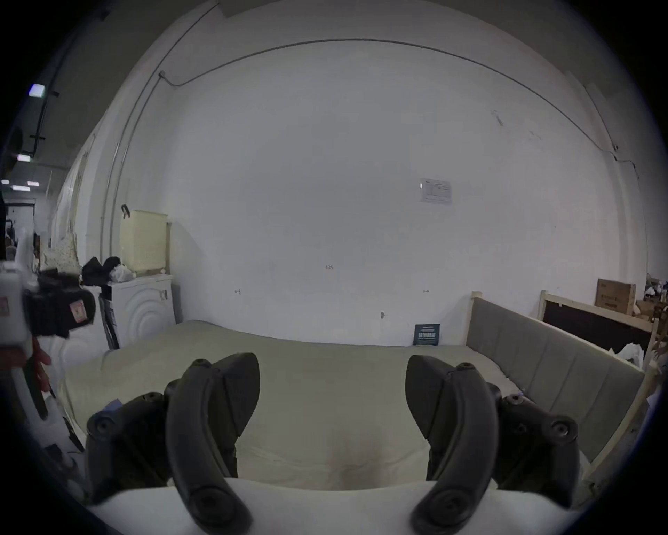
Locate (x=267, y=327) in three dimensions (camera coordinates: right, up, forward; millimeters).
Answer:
(-452, -402, 1259)

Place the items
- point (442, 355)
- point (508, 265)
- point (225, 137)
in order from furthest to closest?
point (225, 137) > point (508, 265) > point (442, 355)

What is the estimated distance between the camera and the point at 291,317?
123.7cm

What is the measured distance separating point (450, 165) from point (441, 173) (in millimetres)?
102

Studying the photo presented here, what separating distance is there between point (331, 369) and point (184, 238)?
4.876ft

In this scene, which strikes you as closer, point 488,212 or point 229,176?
point 488,212

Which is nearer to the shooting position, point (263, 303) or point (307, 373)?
point (307, 373)

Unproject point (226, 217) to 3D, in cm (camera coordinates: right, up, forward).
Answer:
(-77.6, 36.1, 126.0)

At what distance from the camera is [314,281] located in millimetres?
1211

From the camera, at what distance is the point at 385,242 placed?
1.152 m

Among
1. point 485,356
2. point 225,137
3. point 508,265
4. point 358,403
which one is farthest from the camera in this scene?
point 225,137

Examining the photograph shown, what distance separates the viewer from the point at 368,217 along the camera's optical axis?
1.154 m

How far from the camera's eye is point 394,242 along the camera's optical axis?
3.760ft

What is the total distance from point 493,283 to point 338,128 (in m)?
1.500

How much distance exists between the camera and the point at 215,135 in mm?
1241

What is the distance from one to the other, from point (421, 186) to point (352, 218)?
492 mm

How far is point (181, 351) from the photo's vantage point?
791 millimetres

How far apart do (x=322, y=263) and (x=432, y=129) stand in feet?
4.001

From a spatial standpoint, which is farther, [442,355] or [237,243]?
[237,243]

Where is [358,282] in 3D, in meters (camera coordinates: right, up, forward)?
(0.147, -0.088, 1.183)

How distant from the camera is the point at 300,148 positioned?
1171 mm

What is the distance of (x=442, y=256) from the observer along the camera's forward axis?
1.115 metres

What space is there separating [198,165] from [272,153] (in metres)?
0.722
